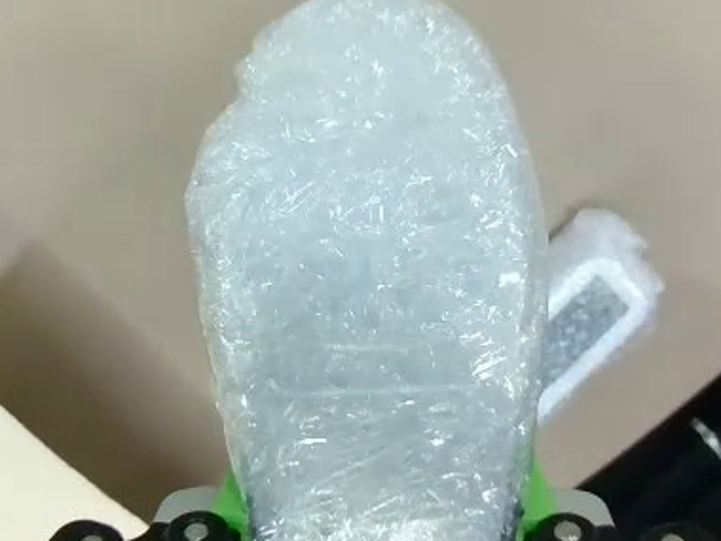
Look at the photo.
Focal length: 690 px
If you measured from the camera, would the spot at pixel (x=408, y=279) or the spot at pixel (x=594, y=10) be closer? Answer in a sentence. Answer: The spot at pixel (x=408, y=279) is closer to the camera.
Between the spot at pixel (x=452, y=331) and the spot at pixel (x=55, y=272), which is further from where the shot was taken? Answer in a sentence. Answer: It would be the spot at pixel (x=55, y=272).
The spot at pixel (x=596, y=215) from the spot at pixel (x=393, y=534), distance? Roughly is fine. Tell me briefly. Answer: Looks like 36 cm.
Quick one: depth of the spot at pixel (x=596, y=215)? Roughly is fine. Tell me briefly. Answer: 43 cm or so.
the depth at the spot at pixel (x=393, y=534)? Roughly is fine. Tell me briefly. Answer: Somewhere near 12 cm.
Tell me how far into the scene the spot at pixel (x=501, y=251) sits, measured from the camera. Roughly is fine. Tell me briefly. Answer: Around 11 cm.
